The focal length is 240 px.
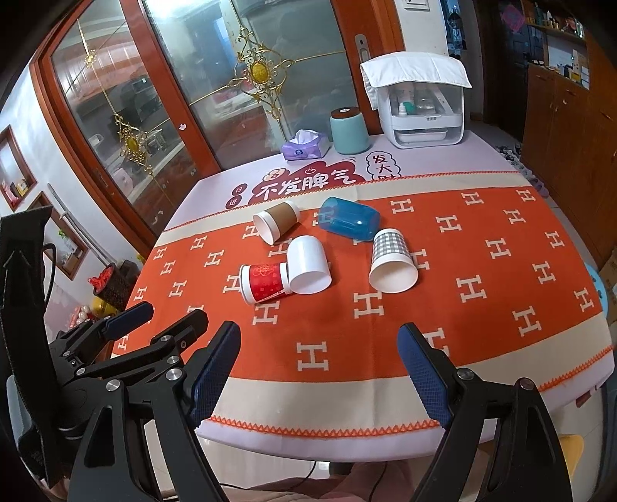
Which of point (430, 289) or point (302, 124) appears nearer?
point (430, 289)

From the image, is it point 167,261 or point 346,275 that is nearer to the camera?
point 346,275

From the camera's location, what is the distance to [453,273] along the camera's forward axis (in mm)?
356

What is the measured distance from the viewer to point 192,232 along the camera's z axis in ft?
2.121

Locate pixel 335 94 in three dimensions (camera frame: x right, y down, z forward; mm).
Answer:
(63, -610, 694)

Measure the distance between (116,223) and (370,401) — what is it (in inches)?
59.95

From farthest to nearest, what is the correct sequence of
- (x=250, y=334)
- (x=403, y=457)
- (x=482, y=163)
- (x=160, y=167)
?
(x=160, y=167)
(x=482, y=163)
(x=250, y=334)
(x=403, y=457)

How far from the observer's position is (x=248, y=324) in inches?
15.79

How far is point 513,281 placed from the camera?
12.16 inches

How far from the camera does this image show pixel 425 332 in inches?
12.35

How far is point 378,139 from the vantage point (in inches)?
28.38

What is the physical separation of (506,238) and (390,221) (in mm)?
254

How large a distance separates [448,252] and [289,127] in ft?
2.413

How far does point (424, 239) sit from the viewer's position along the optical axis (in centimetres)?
41.7

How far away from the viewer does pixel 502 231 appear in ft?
1.225

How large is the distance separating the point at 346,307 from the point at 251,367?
183mm

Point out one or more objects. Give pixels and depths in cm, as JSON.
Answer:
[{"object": "red cup", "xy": [266, 282], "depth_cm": 37.9}, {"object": "blue plastic cup", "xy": [349, 217], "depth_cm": 42.9}, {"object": "brown cup", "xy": [277, 220], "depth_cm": 47.4}, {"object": "white cup", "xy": [309, 264], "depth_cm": 37.7}, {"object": "checked cup", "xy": [391, 259], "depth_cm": 32.2}]

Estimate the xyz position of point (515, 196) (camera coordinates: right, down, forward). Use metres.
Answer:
(0.488, -0.167, 0.416)
